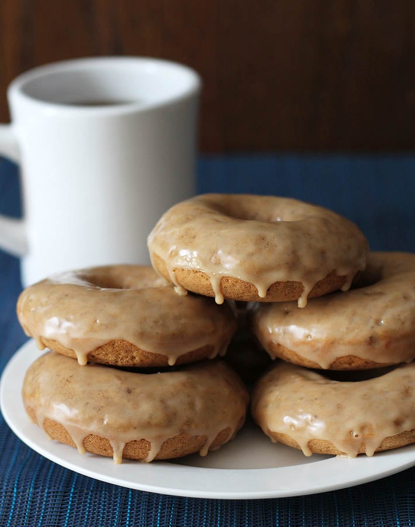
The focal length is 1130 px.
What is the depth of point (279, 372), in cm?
44.8
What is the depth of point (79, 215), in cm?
55.7
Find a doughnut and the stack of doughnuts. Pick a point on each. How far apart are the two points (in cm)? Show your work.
Doughnut: pixel (134, 407), depth ≈ 41.4 cm
Stack of doughnuts: pixel (129, 365), depth ≈ 43.2 cm
Offset across the image ≈ 1.4 cm
Depth offset = 43.2 - 41.4 = 1.8 cm
Total distance = √(offset across the image² + depth offset²) = √(1.4² + 1.8²) = 2.3 cm
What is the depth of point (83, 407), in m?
0.416
